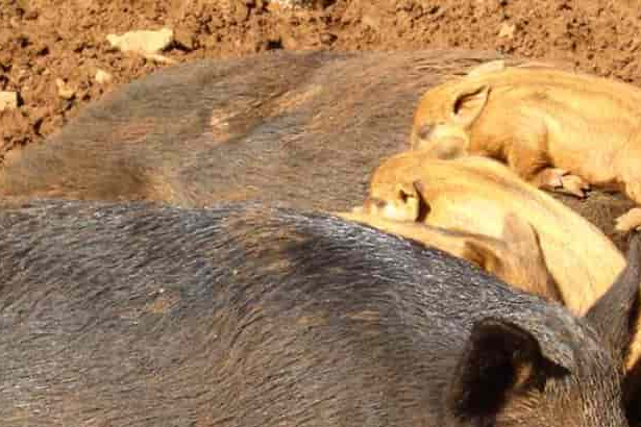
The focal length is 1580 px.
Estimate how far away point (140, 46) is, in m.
7.074
